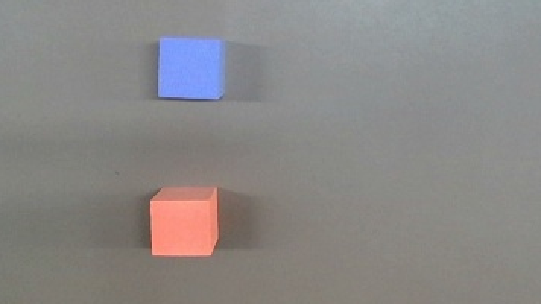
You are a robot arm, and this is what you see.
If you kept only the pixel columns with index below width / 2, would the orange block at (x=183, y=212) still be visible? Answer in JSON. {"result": "yes"}
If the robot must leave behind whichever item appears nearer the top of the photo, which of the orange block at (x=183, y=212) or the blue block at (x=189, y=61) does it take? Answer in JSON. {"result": "the orange block"}
